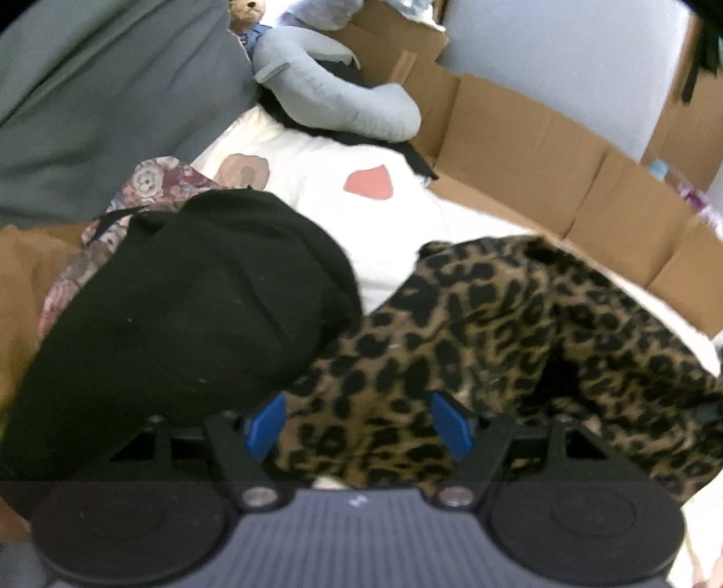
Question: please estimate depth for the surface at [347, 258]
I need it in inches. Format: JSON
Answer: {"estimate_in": 12.1}

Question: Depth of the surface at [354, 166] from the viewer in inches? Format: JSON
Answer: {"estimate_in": 15.5}

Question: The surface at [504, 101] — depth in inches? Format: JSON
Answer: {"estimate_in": 17.7}

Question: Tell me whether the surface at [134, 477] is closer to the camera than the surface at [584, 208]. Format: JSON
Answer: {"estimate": true}

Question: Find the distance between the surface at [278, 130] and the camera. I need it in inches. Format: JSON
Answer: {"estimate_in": 16.5}

